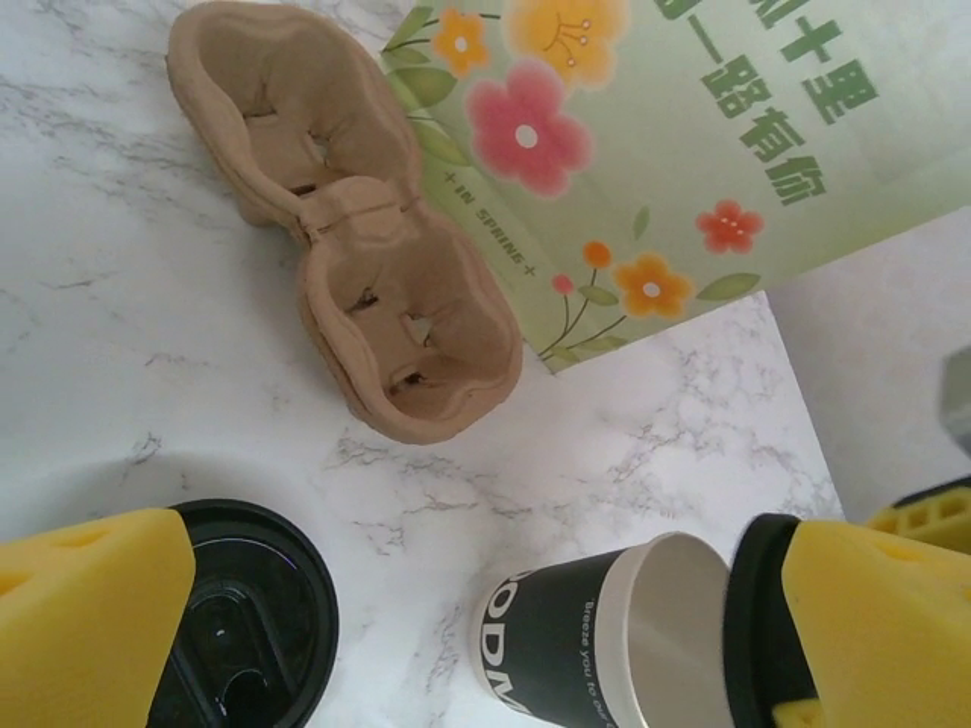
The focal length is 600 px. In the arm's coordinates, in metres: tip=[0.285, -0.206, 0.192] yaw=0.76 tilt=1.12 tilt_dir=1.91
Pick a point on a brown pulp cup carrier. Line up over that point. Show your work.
Brown pulp cup carrier: pixel (381, 290)
Spot straight below the gripper: (227, 590)
Gap right in the picture: about 0.060 m
Gap up in the picture: about 0.151 m
Picture right, in the arm's axes = (cos(yaw), sin(yaw)) = (cos(0.76), sin(0.76)) = (0.725, 0.689)
Picture up, in the arm's axes = (-sin(yaw), cos(yaw)) = (-0.689, 0.725)
Move = gap right * picture right + gap up * picture up = 0.060 * (0.725, 0.689) + 0.151 * (-0.689, 0.725) = (-0.061, 0.151) m
Target = tip + move = (0.285, -0.206) + (-0.061, 0.151) = (0.224, -0.055) m
Length of the move = sqrt((-0.061)^2 + 0.151^2) = 0.163 m
Lined up to begin with (within 0.02 m)? 0.163 >= 0.02, so no
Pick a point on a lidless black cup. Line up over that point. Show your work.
Lidless black cup: pixel (607, 639)
Spot straight below the gripper: (227, 590)
Gap right in the picture: about 0.124 m
Gap up in the picture: about -0.012 m
Picture right, in the arm's axes = (cos(yaw), sin(yaw)) = (cos(0.76), sin(0.76)) = (0.725, 0.689)
Picture up, in the arm's axes = (-sin(yaw), cos(yaw)) = (-0.689, 0.725)
Move = gap right * picture right + gap up * picture up = 0.124 * (0.725, 0.689) + (-0.012) * (-0.689, 0.725) = (0.098, 0.077) m
Target = tip + move = (0.285, -0.206) + (0.098, 0.077) = (0.383, -0.129) m
Length of the move = sqrt(0.098^2 + 0.077^2) = 0.125 m
Lined up to begin with (within 0.02 m)? 0.125 >= 0.02, so no
